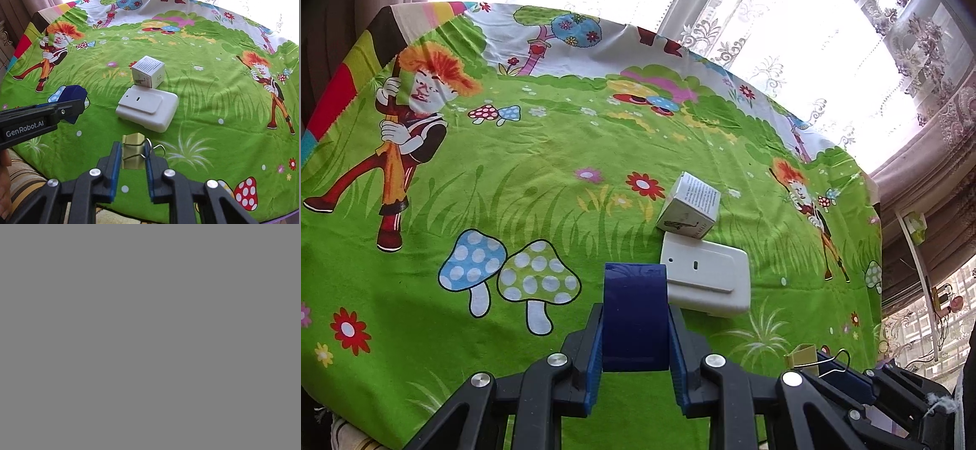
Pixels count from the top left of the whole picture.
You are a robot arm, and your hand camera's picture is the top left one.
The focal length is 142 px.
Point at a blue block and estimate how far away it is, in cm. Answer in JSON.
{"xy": [72, 93], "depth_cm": 16.4}
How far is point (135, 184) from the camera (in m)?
0.167
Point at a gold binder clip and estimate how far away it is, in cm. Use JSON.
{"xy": [132, 157], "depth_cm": 11.7}
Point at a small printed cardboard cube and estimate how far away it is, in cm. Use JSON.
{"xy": [149, 71], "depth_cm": 21.3}
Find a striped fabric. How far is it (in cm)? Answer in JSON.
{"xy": [23, 181], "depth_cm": 13.1}
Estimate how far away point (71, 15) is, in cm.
38.9
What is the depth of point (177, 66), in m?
0.272
